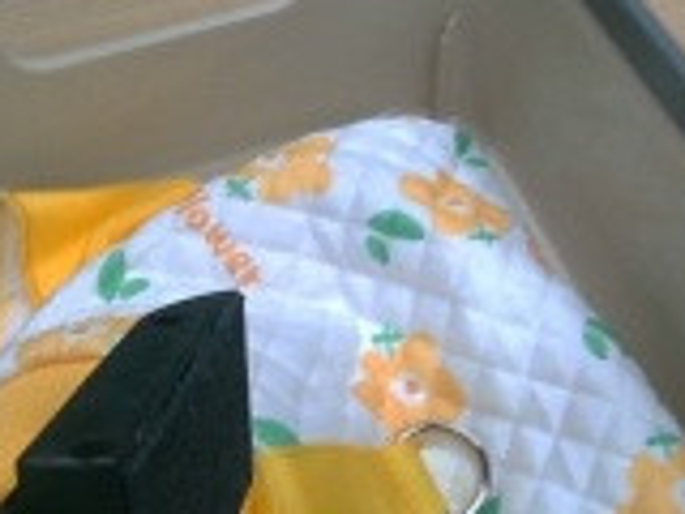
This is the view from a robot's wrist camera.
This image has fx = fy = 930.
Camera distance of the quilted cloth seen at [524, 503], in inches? 7.9 inches
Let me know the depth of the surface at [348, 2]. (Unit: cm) 26.5 centimeters
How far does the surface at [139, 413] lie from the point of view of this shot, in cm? 7.8 centimeters
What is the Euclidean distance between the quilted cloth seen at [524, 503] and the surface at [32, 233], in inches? 5.6 inches
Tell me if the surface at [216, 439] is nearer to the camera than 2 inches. No
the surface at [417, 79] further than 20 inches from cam No
